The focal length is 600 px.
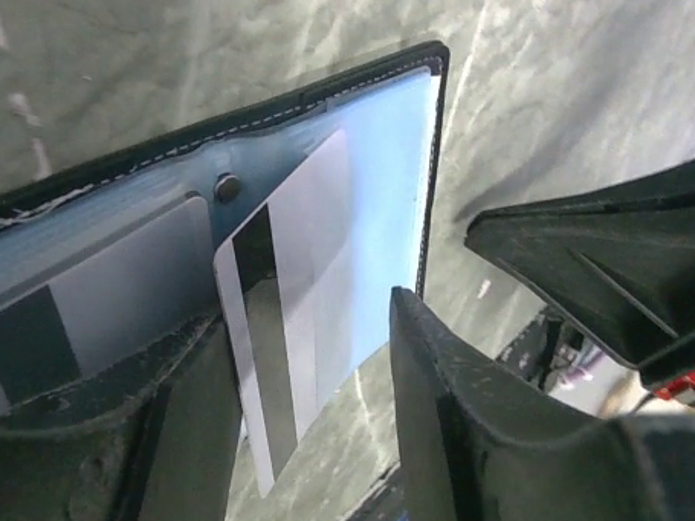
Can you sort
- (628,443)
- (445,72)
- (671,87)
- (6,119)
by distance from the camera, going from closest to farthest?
(628,443) → (6,119) → (445,72) → (671,87)

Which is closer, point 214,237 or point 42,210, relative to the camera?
point 42,210

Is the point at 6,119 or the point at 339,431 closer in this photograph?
the point at 6,119

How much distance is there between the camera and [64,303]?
0.112 meters

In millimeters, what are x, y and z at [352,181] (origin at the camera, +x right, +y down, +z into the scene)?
(1, -22, 166)

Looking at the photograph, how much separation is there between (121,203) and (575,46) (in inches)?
8.24

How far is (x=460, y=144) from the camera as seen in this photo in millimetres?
210

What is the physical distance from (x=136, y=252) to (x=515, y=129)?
16.9 cm

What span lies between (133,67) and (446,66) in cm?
10.6

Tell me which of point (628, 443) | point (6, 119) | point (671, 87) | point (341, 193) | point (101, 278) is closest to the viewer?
point (628, 443)

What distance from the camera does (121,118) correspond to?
11.0 centimetres

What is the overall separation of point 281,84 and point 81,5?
0.163ft

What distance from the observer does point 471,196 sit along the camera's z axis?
0.235 meters

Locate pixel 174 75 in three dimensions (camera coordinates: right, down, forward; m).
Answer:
(-0.034, -0.036, 0.115)

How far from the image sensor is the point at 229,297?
129 mm

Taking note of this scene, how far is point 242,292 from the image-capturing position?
0.133m

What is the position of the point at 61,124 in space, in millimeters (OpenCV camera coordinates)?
(-50, -24, 103)

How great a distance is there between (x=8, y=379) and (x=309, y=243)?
74 mm

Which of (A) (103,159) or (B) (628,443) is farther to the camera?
(A) (103,159)

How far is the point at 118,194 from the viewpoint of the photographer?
0.373ft

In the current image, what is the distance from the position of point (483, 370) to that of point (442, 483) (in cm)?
3.1

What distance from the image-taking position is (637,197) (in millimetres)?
206

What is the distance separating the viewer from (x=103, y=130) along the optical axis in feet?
0.356
